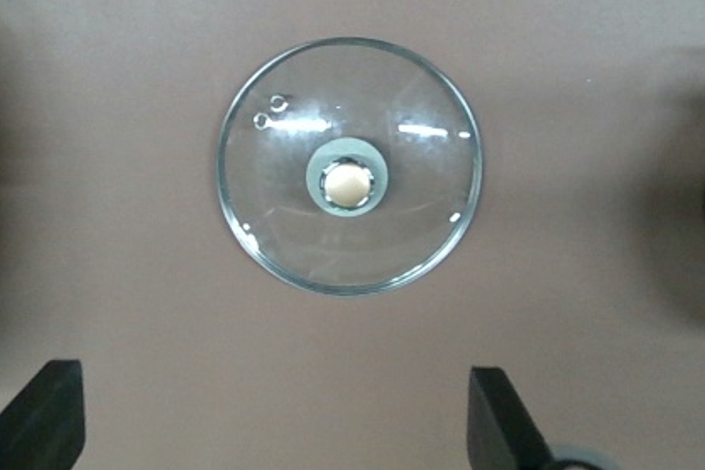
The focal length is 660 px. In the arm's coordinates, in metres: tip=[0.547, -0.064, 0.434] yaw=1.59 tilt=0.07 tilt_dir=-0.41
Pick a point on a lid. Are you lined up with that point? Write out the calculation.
Lid: pixel (352, 146)
Spot straight below the gripper: (320, 152)
Error right in the image: about 0.028 m
Error up in the image: about 0.006 m
Image right, in the arm's axes = (cos(yaw), sin(yaw)) = (cos(1.59), sin(1.59)) = (-0.019, 1.000)
Image up, in the arm's axes = (-sin(yaw), cos(yaw)) = (-1.000, -0.019)
Move = error right * image right + error up * image up = 0.028 * (-0.019, 1.000) + 0.006 * (-1.000, -0.019) = (-0.007, 0.028) m
New position = tip + move = (0.547, -0.064) + (-0.007, 0.028) = (0.540, -0.036) m
Distance to move = sqrt((-0.007)^2 + 0.028^2) = 0.029 m
Lined up (within 0.02 m)? 0.029 >= 0.02, so no
